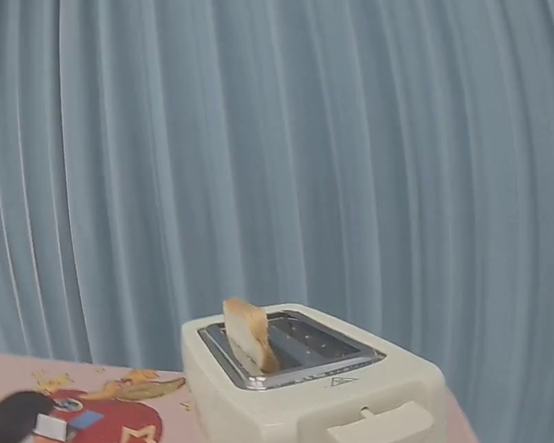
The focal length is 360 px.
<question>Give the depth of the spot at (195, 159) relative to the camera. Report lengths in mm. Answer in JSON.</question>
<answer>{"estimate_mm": 1085}</answer>
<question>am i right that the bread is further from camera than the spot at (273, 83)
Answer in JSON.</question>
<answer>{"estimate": false}</answer>
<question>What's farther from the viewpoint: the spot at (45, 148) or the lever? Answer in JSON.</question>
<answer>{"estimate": "spot at (45, 148)"}</answer>
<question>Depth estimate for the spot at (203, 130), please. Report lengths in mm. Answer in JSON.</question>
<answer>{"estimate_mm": 1078}</answer>
